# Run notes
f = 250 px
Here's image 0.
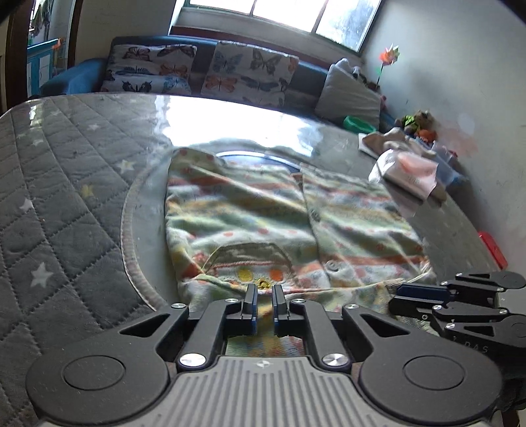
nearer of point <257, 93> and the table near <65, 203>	the table near <65, 203>
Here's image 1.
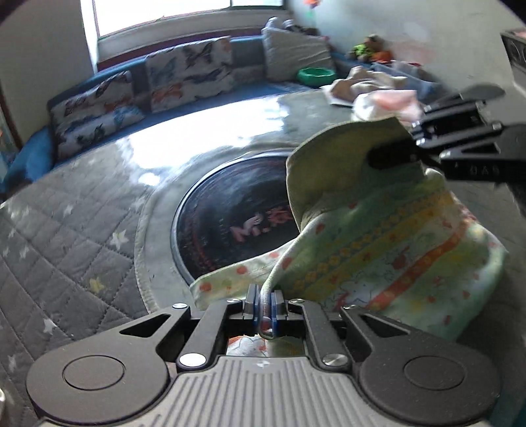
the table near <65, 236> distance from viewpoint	24 cm
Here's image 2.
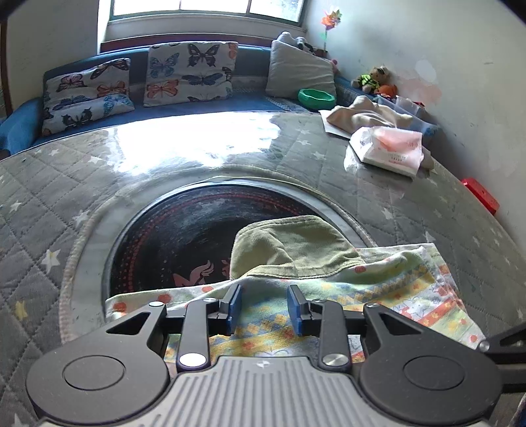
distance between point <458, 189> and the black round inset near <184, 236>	58 cm
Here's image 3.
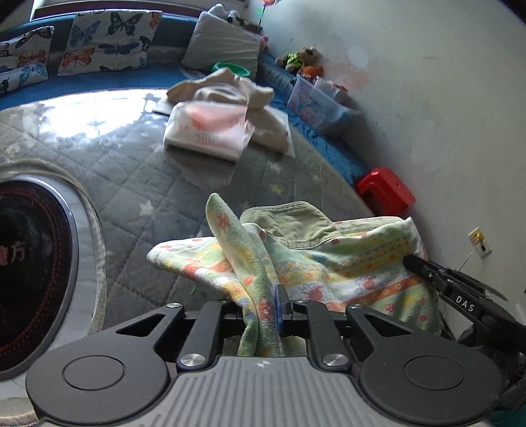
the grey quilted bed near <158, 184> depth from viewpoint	28 cm
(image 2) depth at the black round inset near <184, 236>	22 cm
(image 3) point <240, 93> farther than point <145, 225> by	21 cm
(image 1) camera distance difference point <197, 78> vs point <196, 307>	119 cm
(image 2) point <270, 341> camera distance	14 cm
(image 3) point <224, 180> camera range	33 cm
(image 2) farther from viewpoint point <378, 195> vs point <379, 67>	point <379, 67>
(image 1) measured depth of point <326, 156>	16 cm
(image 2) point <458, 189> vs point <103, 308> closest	point <103, 308>
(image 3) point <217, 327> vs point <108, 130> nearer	point <217, 327>
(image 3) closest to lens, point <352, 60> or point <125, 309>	point <125, 309>
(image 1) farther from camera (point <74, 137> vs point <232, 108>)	point <74, 137>
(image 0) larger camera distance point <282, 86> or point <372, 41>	point <372, 41>
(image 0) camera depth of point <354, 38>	211 cm
